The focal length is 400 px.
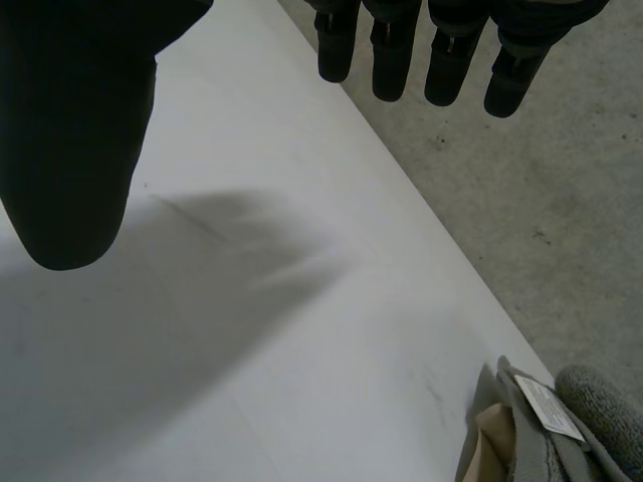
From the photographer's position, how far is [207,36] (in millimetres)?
364

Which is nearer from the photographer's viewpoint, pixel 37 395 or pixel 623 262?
pixel 37 395

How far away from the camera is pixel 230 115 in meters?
0.305

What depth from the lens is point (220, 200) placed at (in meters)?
0.233

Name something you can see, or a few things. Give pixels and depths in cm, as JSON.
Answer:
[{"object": "white label", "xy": [549, 407], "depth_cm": 26.0}]

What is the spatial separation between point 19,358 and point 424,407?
0.771ft

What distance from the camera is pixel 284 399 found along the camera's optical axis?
18.2cm

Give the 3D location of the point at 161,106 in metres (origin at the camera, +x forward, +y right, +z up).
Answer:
(0.244, -0.097, 0.081)

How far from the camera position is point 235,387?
167 millimetres

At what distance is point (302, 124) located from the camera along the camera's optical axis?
0.417 metres

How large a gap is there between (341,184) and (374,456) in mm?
253

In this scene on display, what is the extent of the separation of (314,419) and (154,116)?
0.624ft

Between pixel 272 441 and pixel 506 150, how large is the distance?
1.840ft

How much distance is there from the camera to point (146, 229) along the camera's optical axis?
180 mm

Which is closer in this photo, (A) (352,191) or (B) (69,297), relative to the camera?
(B) (69,297)

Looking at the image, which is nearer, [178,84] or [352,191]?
[178,84]

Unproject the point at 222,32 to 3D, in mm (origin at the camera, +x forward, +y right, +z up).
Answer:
(399, -97, 208)

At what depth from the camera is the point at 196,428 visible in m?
0.144
